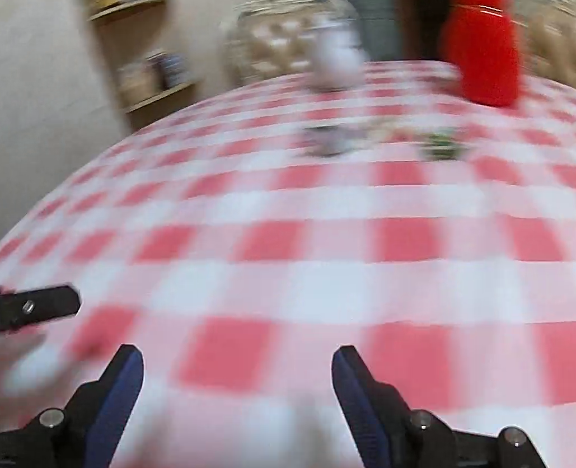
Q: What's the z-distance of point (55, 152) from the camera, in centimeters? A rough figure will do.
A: about 86 cm
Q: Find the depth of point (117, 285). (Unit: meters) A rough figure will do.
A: about 0.26 m
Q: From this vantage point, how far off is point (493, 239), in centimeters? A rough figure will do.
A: about 22 cm
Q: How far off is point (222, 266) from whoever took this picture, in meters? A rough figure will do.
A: about 0.25 m
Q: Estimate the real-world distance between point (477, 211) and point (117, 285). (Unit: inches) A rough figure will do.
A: about 12 in
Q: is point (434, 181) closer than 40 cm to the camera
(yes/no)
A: yes
